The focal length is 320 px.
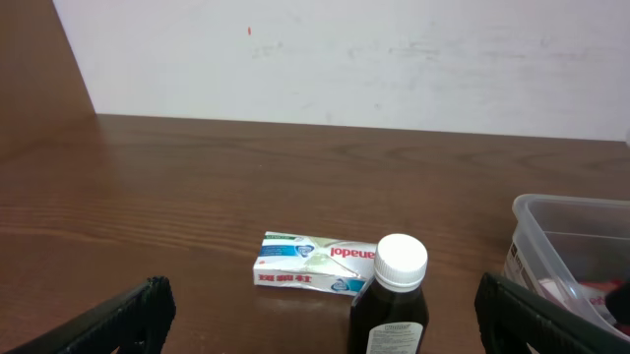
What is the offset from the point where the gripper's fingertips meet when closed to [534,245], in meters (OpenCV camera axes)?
(0.142, 0.011, 0.112)

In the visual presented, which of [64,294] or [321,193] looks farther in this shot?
[321,193]

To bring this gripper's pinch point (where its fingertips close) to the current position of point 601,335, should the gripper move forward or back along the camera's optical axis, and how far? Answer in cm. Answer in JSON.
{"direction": "back", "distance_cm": 3.6}

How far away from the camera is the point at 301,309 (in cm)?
27.9

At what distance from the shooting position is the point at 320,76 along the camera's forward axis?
579mm

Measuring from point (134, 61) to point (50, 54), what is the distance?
134mm

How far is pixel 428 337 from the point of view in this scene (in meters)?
0.256

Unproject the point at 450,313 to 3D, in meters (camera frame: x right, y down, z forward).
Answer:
(0.115, 0.118, 0.276)

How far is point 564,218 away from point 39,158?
69.0 cm

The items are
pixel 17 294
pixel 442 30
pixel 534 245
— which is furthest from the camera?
pixel 442 30

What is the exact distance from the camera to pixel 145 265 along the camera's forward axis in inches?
12.51

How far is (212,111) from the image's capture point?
64.4 centimetres

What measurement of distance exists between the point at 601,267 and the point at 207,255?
1.180ft

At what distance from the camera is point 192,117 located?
0.658 m

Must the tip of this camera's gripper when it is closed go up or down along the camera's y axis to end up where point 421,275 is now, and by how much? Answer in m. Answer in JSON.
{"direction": "down", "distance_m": 0.023}

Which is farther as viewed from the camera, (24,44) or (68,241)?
(24,44)

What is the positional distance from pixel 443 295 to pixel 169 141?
0.498 m

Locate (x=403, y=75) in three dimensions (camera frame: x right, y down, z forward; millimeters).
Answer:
(150, -180, 559)

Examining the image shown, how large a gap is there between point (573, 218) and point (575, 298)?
10.3cm

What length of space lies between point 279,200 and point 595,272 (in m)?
0.325

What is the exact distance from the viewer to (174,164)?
493 mm

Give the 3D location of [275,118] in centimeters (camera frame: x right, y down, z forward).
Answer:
(-8.4, -11.8, 63.5)

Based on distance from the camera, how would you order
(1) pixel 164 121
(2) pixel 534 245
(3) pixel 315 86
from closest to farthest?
1. (2) pixel 534 245
2. (3) pixel 315 86
3. (1) pixel 164 121

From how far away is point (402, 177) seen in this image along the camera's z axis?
465 mm

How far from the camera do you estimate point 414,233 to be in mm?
361

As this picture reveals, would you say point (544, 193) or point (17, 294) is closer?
point (17, 294)

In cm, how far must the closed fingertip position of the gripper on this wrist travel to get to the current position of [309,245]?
20.5
